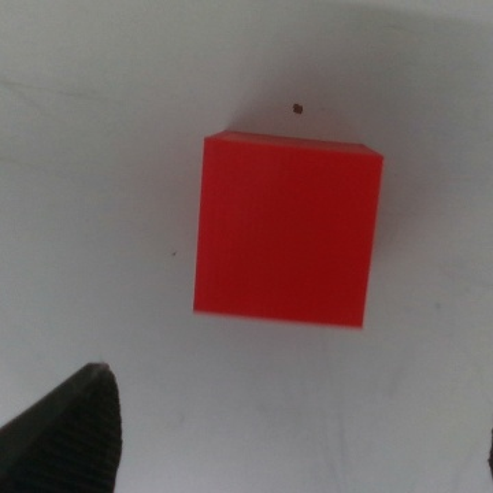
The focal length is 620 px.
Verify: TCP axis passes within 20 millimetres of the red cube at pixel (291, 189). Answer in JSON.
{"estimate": false}

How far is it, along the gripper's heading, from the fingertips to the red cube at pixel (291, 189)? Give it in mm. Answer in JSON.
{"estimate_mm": 56}

